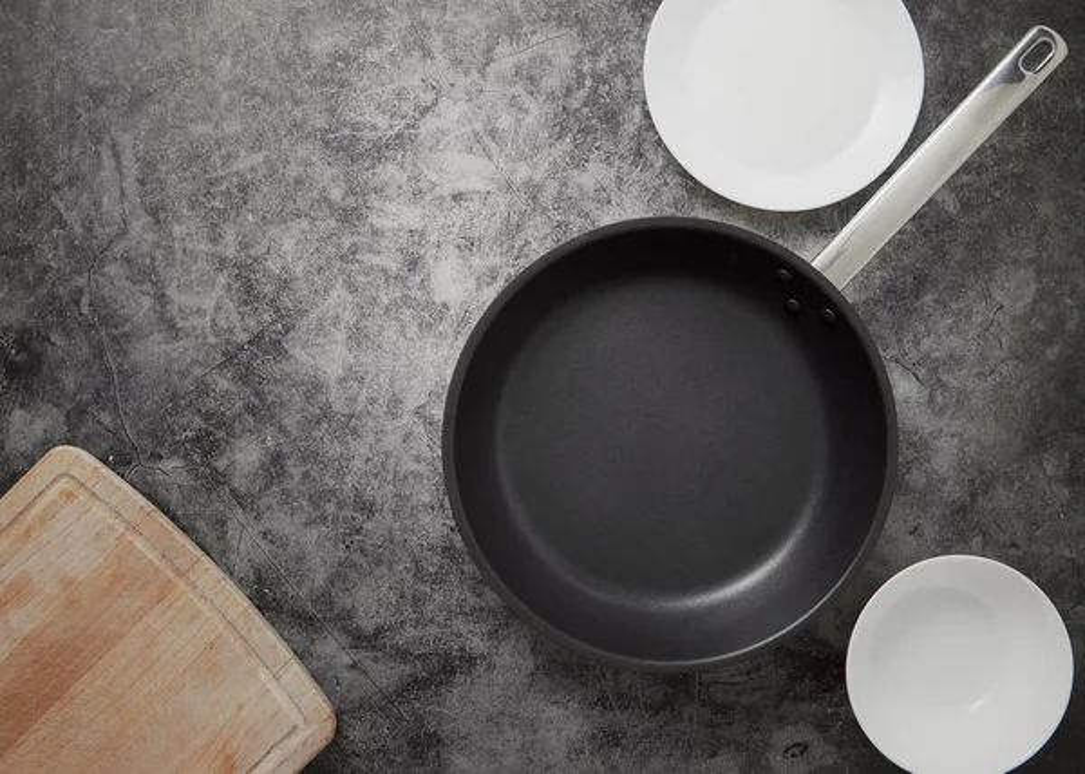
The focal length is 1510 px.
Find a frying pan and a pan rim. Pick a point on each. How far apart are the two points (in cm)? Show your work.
Frying pan: pixel (693, 418), depth ≈ 95.6 cm
Pan rim: pixel (514, 293), depth ≈ 91.3 cm
Difference in the image plane ≈ 13.6 cm
Depth difference = 95.6 - 91.3 = 4.3 cm
Distance = √(difference in the image plane² + depth difference²) = √(13.6² + 4.3²) = 14.3 cm
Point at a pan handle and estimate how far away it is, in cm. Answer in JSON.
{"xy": [943, 154], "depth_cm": 92.1}
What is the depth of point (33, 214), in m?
1.02
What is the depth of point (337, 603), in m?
1.00
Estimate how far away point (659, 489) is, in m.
0.96
